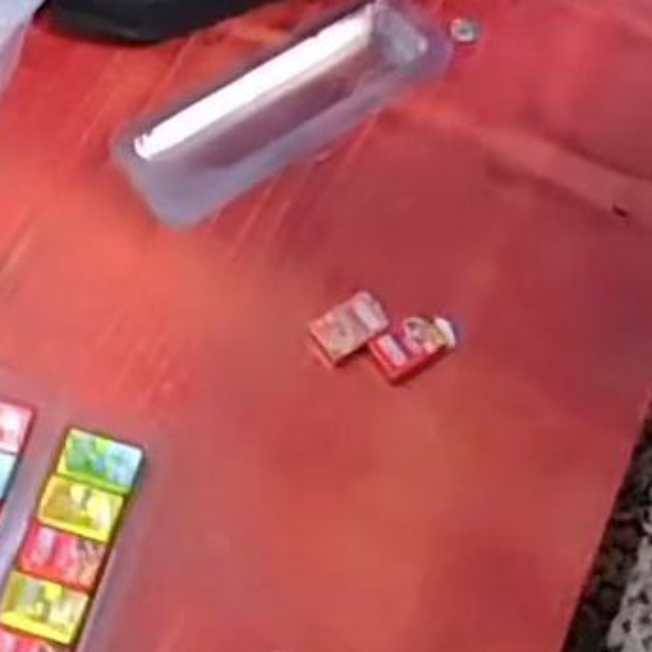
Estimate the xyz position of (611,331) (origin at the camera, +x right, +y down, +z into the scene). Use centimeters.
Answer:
(10.3, 0.2, 45.1)

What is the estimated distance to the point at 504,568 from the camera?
16.26 inches

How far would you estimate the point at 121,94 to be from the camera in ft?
1.553

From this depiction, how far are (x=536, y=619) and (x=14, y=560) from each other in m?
0.171

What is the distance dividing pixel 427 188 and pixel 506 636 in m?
0.170

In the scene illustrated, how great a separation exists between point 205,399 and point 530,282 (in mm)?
130

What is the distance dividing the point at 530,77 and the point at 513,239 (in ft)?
0.244

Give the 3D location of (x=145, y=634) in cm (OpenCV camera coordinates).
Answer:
(-5.7, 9.8, 38.7)

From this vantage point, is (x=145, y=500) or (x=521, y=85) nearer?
(x=145, y=500)

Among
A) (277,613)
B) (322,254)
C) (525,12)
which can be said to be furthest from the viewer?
(525,12)

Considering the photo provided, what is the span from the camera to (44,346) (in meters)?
0.423

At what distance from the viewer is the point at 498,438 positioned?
0.432 metres

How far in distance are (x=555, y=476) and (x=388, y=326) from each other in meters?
0.077

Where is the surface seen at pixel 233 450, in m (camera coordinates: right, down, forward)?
(-0.032, 0.042, 0.417)

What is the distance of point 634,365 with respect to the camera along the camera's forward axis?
44.4 cm

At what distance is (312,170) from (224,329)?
7.5cm

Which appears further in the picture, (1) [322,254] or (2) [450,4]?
(2) [450,4]

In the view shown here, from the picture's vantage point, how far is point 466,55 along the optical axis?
49.6 cm

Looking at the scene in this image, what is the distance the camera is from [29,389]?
0.413 m

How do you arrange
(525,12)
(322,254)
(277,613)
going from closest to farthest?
(277,613) < (322,254) < (525,12)

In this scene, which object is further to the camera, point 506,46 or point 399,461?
point 506,46

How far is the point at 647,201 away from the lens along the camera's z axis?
0.476 metres

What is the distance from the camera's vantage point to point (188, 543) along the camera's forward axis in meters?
0.400
